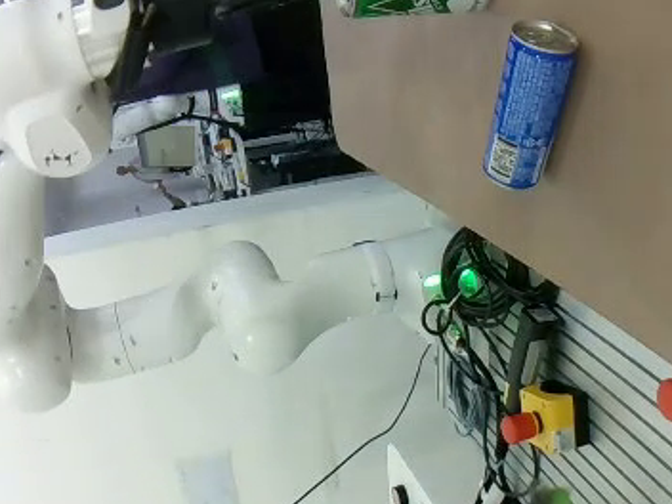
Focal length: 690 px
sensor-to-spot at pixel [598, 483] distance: 79.1 cm.
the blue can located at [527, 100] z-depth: 50.3 cm.
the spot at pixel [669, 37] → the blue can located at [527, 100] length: 13.0 cm.
